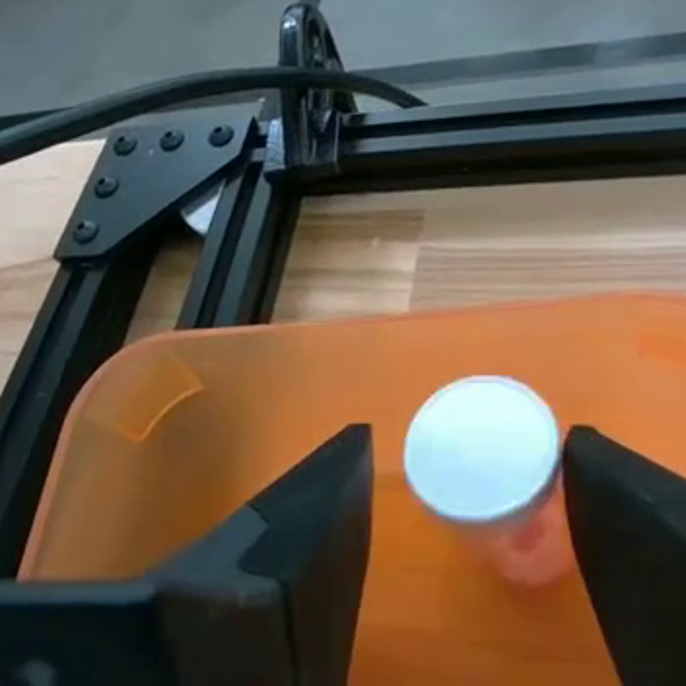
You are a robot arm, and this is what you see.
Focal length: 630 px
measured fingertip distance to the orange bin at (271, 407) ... 5.5 cm
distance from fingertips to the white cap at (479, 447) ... 0.8 cm
